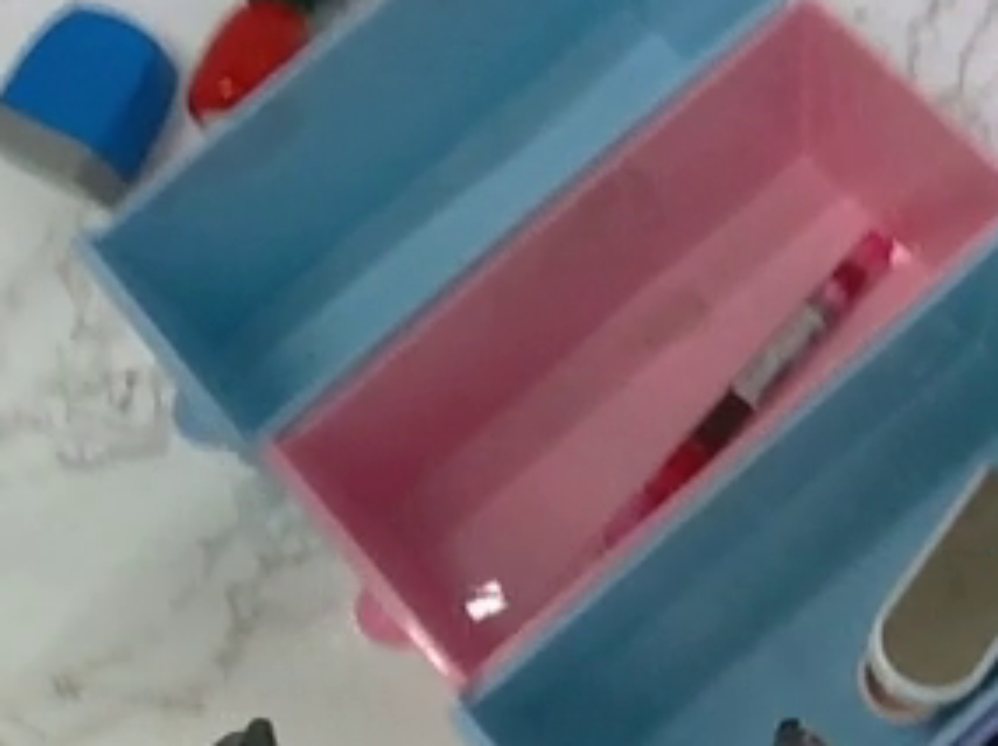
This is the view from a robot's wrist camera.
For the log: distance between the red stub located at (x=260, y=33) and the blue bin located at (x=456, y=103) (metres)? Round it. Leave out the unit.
0.06
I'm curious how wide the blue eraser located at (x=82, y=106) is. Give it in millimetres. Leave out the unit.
44
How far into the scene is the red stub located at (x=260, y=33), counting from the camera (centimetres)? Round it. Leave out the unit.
39
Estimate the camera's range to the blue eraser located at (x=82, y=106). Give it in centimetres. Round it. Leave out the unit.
40
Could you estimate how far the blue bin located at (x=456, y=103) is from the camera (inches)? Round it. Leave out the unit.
15
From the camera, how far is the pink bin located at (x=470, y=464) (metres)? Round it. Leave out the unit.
0.38
